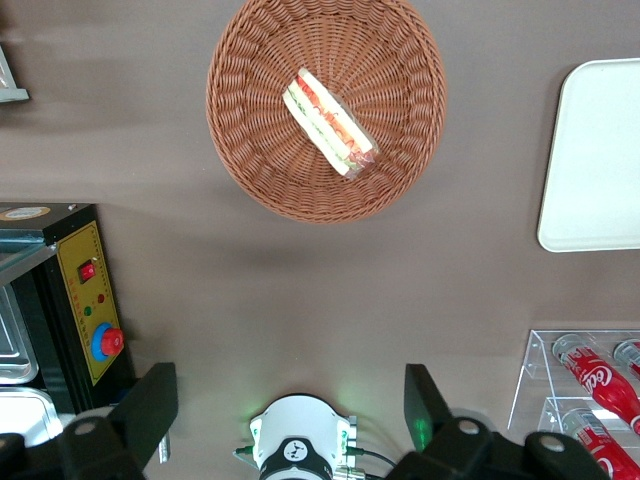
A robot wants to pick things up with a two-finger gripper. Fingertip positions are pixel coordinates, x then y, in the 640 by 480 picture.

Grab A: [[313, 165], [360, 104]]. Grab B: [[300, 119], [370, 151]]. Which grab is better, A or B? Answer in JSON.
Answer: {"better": "A", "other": "finger_hits_object"}

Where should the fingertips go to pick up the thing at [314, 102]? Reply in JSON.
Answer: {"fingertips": [[306, 147], [348, 98]]}

